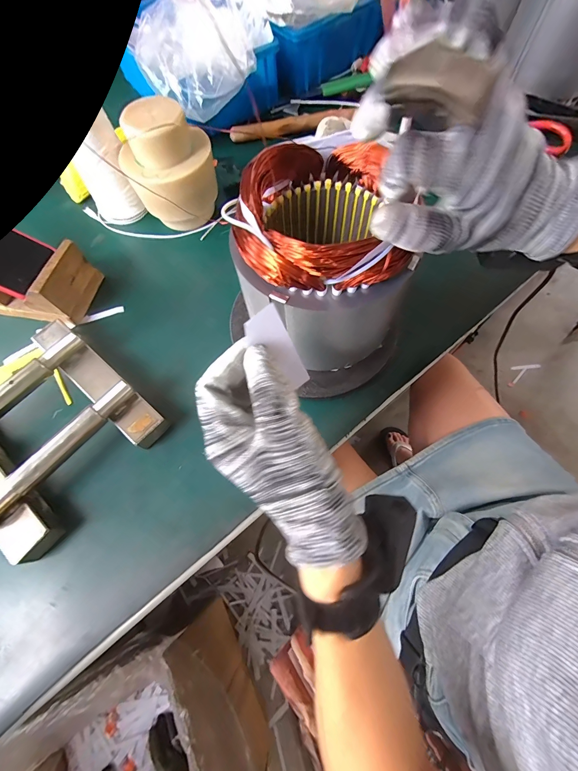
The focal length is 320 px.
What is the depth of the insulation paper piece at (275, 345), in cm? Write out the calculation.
Endpoints: (258, 312), (297, 389)
Real size ~ 5.8 cm
Size in pixels = sqrt((297 - 258)**2 + (389 - 312)**2) = 86 px
Depth = focal length * real size / size in pixels = 320 * 5.8 / 86 = 21.6 cm
